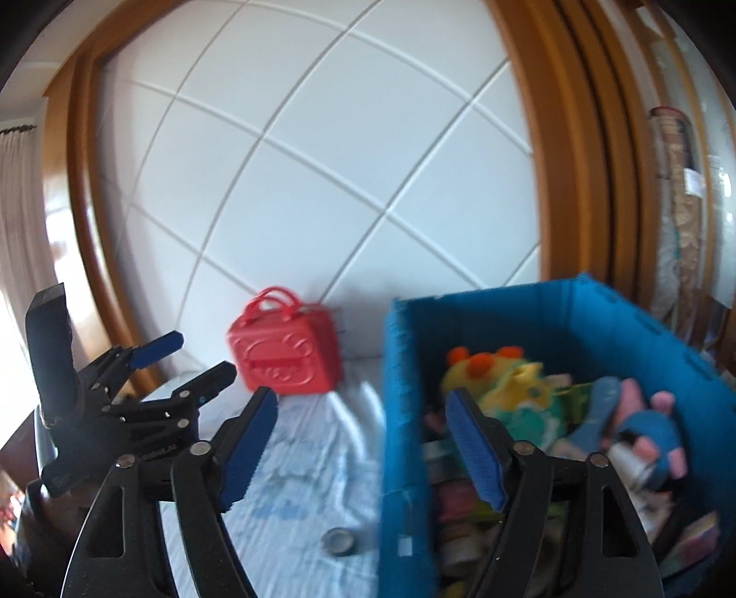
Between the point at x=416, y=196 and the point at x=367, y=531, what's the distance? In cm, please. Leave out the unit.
77.6

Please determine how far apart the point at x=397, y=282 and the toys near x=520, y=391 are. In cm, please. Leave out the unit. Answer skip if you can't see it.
57.3

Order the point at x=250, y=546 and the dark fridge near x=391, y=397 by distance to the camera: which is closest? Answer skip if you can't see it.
skip

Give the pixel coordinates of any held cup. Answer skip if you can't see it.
skip

